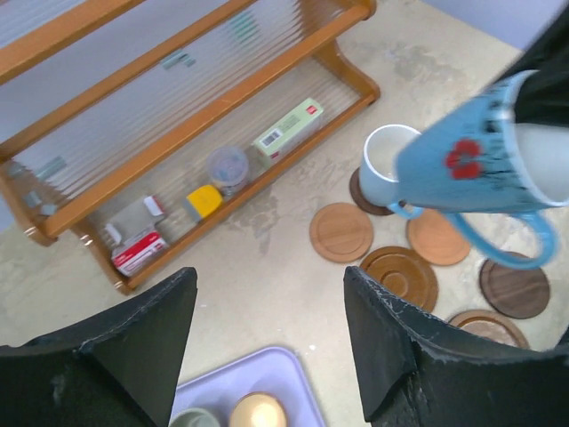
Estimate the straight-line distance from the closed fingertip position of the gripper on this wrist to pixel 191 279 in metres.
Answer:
0.032

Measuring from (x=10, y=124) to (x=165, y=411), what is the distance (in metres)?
0.465

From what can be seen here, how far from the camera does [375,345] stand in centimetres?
9.8

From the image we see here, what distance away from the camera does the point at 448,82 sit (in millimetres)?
592

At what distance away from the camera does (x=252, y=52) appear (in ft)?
1.503

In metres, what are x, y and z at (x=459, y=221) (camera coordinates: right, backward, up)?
(0.133, -0.269, -0.004)

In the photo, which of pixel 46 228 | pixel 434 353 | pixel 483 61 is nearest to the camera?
pixel 434 353

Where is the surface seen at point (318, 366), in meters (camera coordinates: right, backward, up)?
(0.038, -0.440, -0.191)

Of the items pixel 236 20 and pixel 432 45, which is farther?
pixel 432 45

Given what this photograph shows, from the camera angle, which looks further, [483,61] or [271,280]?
[483,61]

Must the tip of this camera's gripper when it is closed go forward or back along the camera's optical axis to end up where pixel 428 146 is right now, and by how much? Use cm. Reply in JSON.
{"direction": "forward", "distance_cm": 9.5}

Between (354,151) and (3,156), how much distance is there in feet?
1.509

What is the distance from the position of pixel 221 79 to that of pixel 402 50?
0.371 metres

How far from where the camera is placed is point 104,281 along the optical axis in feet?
1.625

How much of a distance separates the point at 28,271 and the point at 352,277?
21.98 inches

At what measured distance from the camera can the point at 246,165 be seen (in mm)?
499

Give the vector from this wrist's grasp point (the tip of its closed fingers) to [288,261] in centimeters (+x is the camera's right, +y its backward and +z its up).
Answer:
(0.8, -34.4, -3.8)

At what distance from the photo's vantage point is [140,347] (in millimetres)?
89

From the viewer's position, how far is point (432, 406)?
0.063 m

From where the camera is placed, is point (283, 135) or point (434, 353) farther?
point (283, 135)

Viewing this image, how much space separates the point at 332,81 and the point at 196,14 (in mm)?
246

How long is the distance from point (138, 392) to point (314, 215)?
43.3cm

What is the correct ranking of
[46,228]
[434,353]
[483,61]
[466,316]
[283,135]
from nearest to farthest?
[434,353], [46,228], [466,316], [283,135], [483,61]

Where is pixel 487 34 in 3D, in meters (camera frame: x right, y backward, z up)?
(0.366, -0.629, 0.335)

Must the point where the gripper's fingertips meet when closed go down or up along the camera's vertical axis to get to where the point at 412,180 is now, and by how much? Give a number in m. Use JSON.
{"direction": "up", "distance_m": 0.053}

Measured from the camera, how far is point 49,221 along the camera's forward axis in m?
0.356

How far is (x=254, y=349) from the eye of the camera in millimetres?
452
